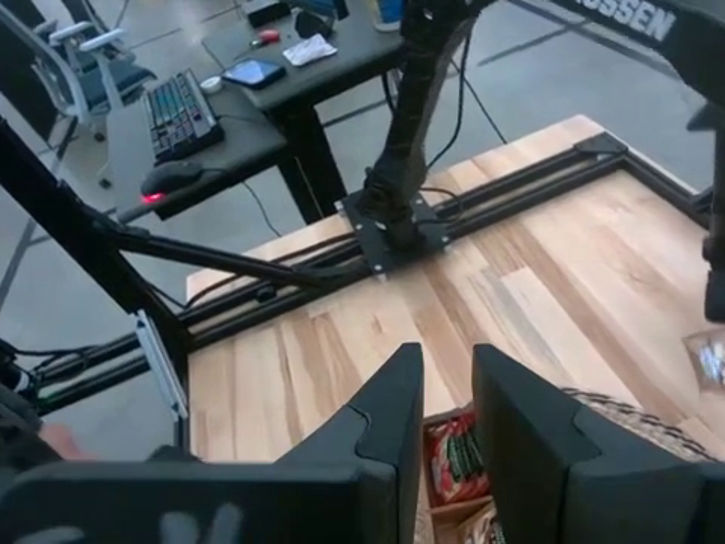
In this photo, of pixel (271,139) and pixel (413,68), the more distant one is pixel (271,139).
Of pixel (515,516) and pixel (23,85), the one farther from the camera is pixel (23,85).
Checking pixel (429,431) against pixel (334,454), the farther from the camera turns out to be pixel (429,431).
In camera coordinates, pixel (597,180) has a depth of 73.3 cm.
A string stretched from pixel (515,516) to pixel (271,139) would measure 99.3 cm.
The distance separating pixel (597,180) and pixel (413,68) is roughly 40.7 cm.
